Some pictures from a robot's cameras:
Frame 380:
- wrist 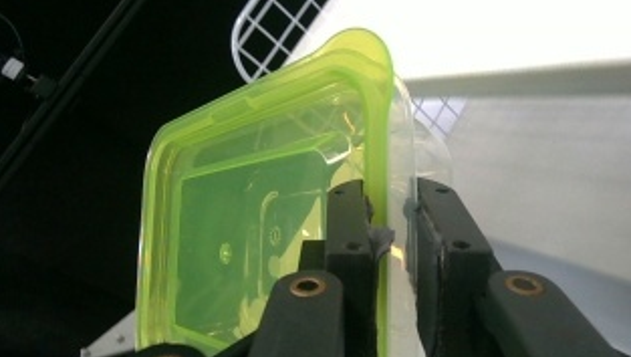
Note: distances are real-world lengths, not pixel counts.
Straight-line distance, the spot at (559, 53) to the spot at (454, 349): 10.2cm.
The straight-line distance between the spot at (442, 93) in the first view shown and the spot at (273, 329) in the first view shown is 14.7cm.
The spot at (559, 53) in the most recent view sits 13.1cm from the camera.
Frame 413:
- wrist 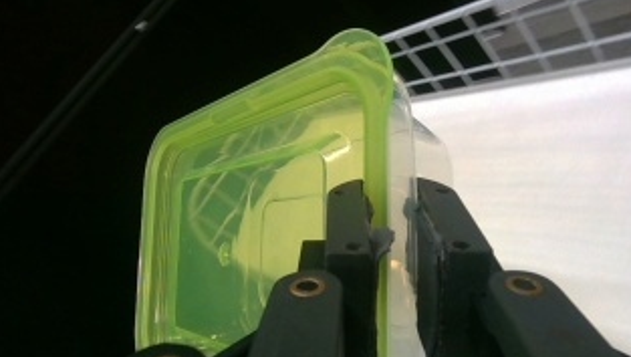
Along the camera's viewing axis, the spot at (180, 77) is 118.8cm out.
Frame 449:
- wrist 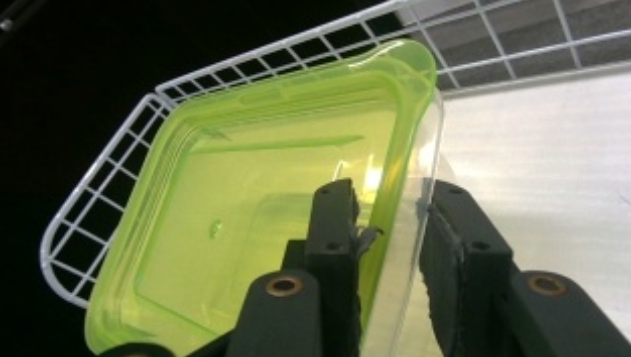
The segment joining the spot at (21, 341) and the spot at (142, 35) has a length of 79.6cm.
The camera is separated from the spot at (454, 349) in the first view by 7.6cm.
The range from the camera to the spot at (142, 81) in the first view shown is 112.7cm.
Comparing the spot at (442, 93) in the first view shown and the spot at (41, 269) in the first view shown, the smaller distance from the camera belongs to the spot at (442, 93) in the first view shown.
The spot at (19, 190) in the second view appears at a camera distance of 101.5cm.
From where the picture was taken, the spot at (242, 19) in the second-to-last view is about 126.0cm away.
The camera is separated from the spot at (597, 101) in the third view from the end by 33.6cm.
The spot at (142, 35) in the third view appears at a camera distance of 117.7cm.
